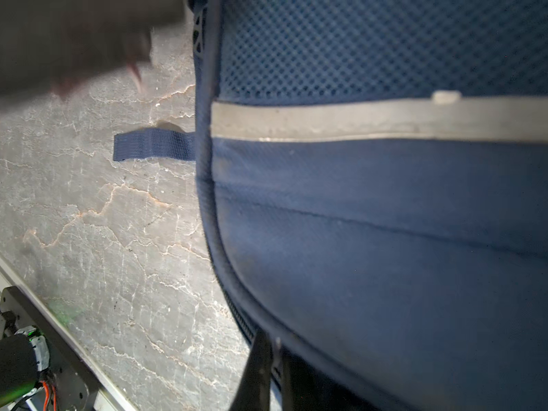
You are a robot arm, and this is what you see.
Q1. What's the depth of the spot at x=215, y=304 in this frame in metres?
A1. 0.190

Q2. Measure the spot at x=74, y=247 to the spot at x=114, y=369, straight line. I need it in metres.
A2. 0.131

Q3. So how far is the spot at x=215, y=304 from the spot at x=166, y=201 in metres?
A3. 0.096

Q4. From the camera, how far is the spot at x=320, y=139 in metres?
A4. 0.061

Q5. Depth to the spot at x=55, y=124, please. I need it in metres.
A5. 0.281

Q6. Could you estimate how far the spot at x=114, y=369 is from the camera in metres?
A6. 0.238

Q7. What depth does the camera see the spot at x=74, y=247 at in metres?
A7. 0.265

